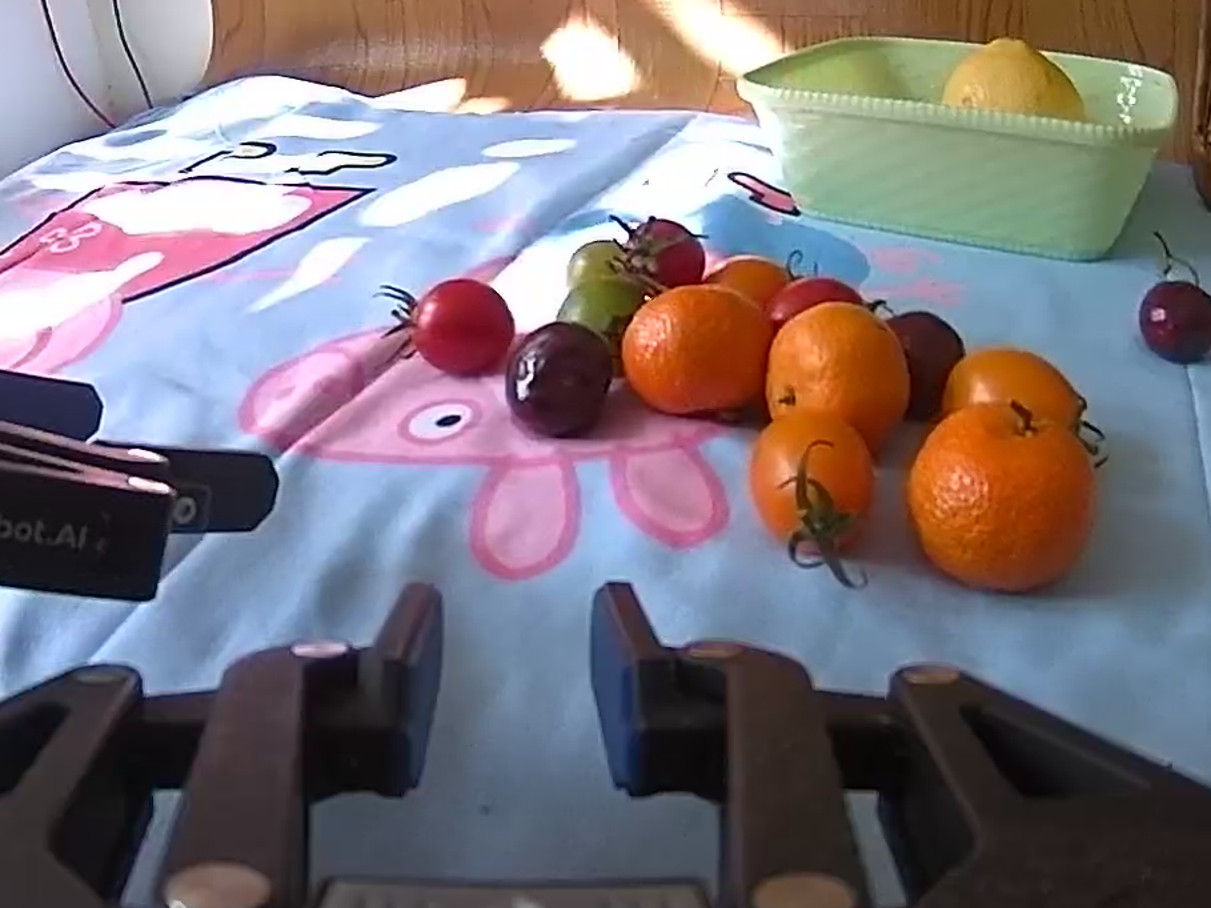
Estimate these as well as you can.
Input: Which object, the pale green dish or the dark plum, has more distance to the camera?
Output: pale green dish
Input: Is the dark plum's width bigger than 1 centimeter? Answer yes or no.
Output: Yes
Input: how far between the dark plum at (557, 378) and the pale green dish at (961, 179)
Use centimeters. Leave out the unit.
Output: 17.4
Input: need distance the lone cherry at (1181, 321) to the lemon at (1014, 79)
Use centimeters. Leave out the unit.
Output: 16.1
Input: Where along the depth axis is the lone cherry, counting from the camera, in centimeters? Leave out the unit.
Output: 23.9
